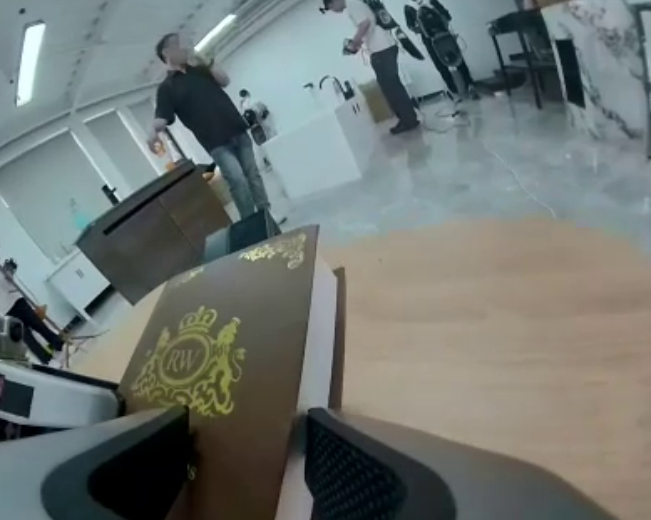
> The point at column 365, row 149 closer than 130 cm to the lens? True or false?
false
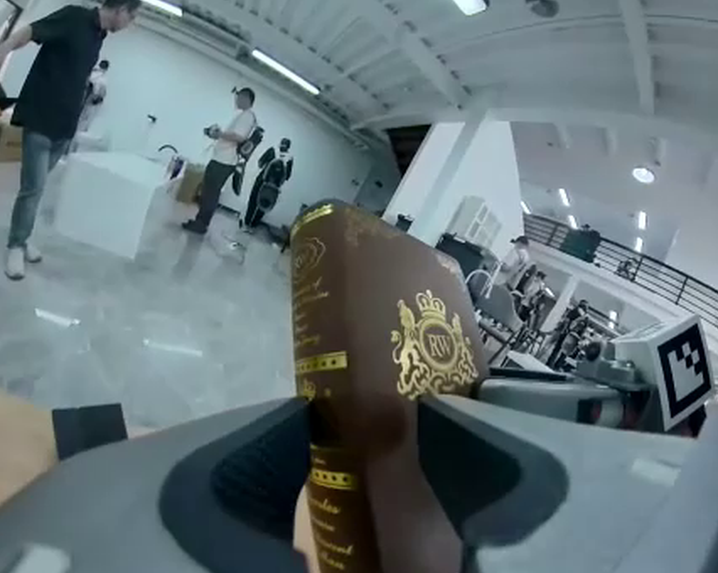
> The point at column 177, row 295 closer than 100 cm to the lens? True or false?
false
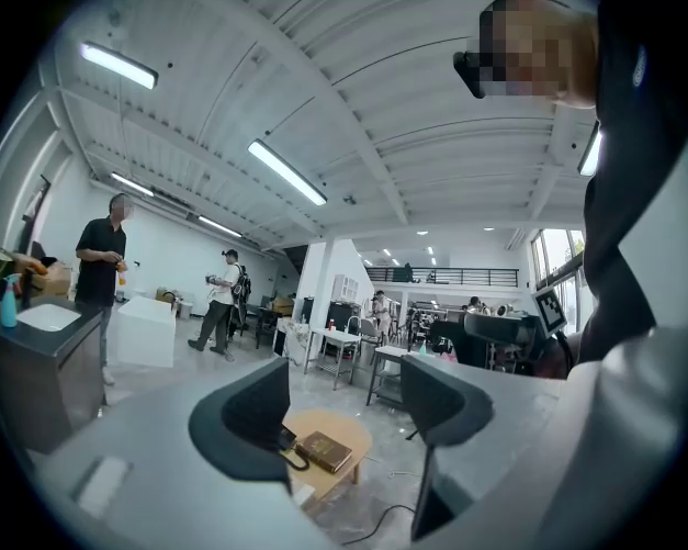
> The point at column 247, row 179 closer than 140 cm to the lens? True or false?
false
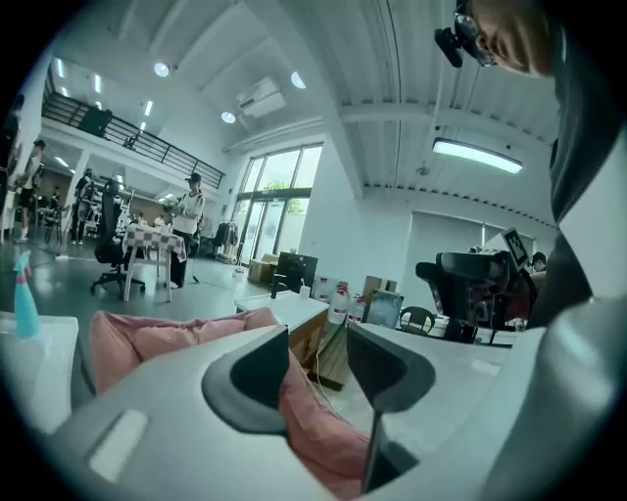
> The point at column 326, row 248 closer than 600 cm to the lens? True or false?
true
